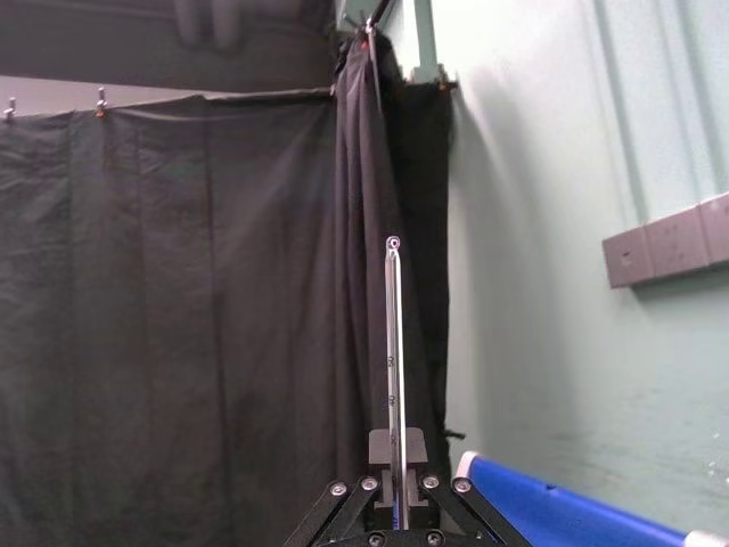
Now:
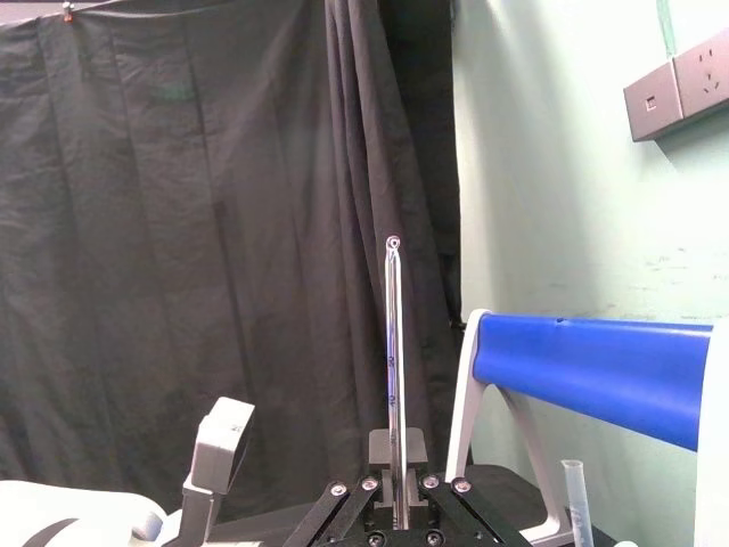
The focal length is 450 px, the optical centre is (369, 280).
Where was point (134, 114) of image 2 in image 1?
[148, 204]
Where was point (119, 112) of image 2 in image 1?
[133, 200]
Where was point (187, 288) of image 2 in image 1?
[175, 376]
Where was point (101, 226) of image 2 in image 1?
[98, 307]
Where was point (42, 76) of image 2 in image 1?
[65, 162]
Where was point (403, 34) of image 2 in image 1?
[405, 155]
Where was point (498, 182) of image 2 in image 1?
[485, 297]
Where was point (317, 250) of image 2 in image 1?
[309, 347]
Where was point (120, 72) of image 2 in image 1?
[140, 165]
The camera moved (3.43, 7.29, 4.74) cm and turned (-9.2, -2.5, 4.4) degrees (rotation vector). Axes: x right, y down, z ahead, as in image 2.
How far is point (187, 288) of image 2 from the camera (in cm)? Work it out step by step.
In image 1: (175, 376)
Lens distortion: small
Without the rotation = (175, 376) rotated by (9.2, 2.5, -4.4) degrees = (207, 315)
Shift in y = 315 - 288 = 27 px
Pixels from centre = 315 - 280 = 35 px
Depth = (focal length * move down - pixels from centre * move ahead) / shift = (450 * 7.29 - 35 * 4.74) / 27 = (3280.5 - 165.9) / 27 = 3114.6 / 27 = 115.4 cm
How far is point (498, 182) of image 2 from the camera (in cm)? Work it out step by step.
In image 1: (485, 297)
Lens distortion: small
Without the rotation = (485, 297) rotated by (9.2, 2.5, -4.4) degrees = (505, 214)
Shift in y = 214 - 182 = 32 px
Pixels from centre = 214 - 280 = -66 px
Depth = (focal length * move down - pixels from centre * move ahead) / shift = (450 * 7.29 - (-66) * 4.74) / 32 = (3280.5 - (-312.84)) / 32 = 3593.34 / 32 = 112.3 cm
